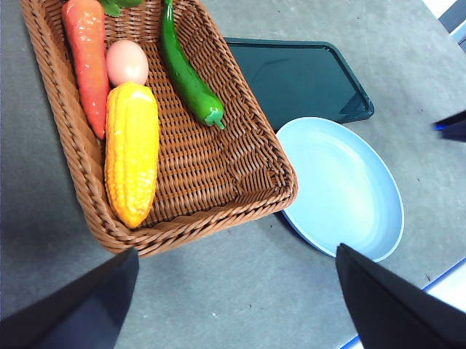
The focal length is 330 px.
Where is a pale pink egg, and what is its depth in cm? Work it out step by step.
Position in the image: (127, 62)
Endpoints: (106, 63), (147, 61)
Apparent size = sqrt((147 - 106)**2 + (63 - 61)**2) = 41 px
Physical size ~ 4.0 cm
Distance = focal length * physical size / apparent size = 330 * 4.0 / 41 = 32.2 cm
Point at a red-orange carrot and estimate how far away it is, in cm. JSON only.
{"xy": [87, 58], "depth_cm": 31.3}
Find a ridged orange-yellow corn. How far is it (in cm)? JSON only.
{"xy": [131, 153], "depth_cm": 27.6}
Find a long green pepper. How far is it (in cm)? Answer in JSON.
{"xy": [187, 75], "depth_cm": 37.4}
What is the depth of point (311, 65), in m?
0.552
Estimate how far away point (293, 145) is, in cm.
44.0
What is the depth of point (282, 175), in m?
0.334
